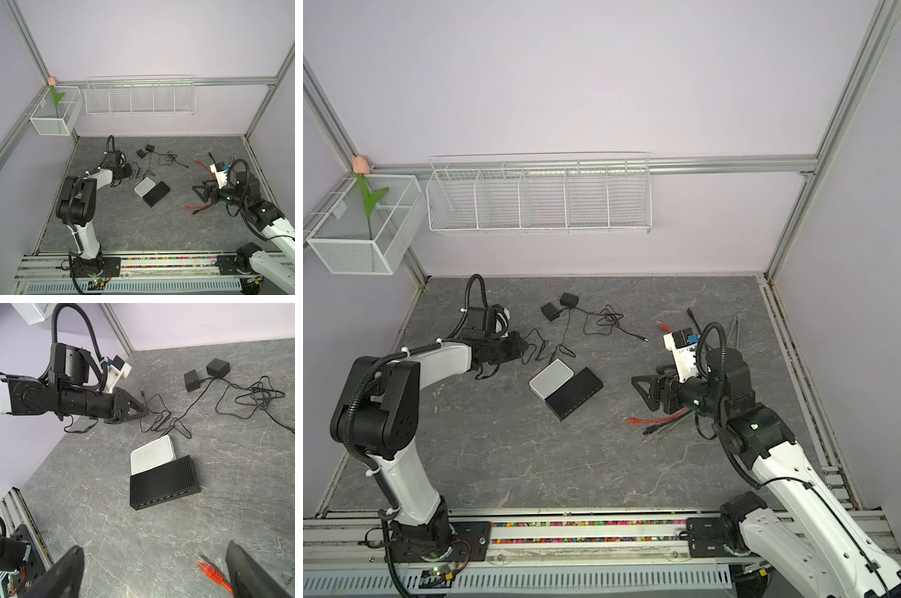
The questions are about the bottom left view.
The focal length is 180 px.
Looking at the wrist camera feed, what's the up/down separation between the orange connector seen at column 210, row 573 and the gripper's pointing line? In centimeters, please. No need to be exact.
Down: 17 cm.
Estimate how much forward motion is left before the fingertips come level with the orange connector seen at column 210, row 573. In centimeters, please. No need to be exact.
10 cm.
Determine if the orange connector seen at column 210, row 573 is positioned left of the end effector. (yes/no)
No.
